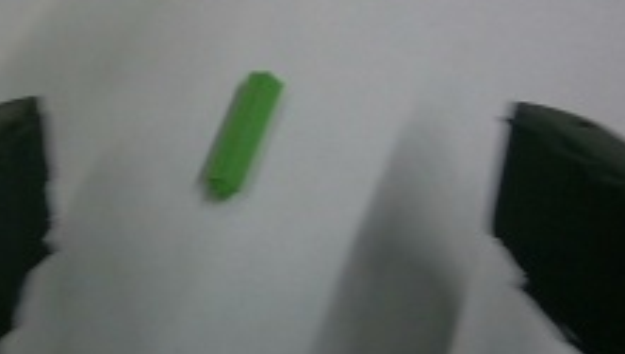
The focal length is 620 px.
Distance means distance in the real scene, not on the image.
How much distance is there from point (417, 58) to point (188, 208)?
0.058m

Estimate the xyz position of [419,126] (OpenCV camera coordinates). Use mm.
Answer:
(21, -10, 127)

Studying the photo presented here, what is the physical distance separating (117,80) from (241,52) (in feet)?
0.085

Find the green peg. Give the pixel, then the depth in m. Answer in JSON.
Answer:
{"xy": [238, 134], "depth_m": 0.113}

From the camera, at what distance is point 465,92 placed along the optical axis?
0.132 meters

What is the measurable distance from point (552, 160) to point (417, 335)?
0.043m

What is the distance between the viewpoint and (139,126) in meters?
0.113

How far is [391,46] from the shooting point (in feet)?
0.432

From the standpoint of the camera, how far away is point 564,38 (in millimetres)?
143

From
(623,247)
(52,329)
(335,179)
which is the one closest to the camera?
(623,247)

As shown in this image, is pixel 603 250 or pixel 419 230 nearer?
pixel 603 250

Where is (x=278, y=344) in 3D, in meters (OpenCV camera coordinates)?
(-0.006, 0.028, 0.106)

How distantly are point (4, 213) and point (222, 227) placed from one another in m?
0.045

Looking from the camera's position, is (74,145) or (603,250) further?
(74,145)

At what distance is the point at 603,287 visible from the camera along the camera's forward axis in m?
0.077

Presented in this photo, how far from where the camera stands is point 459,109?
13.0 centimetres

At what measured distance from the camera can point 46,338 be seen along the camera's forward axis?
9.7cm

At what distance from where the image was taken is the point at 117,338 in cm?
10.0
